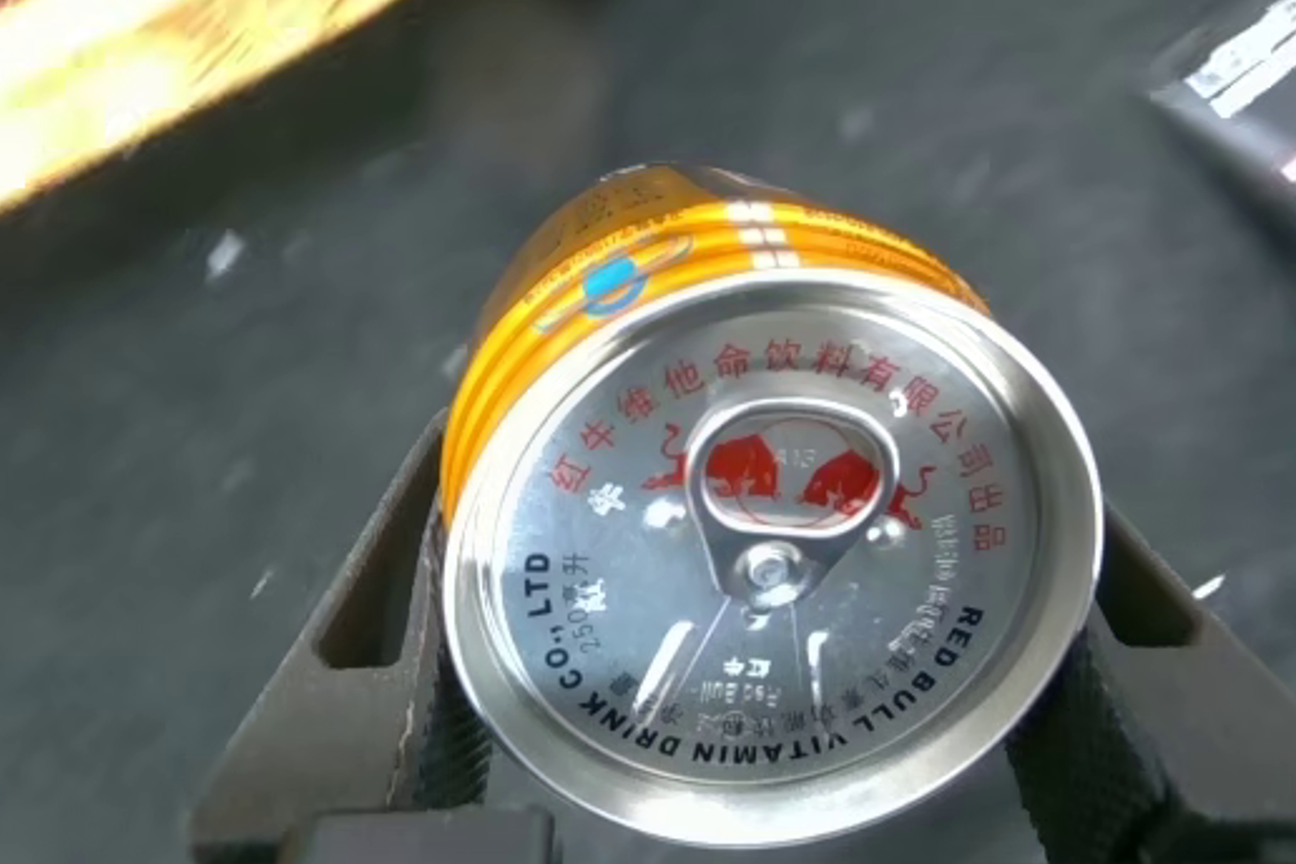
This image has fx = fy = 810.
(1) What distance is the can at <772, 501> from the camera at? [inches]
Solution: The depth is 3 inches.
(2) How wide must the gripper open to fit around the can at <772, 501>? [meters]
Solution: Around 0.07 meters across.
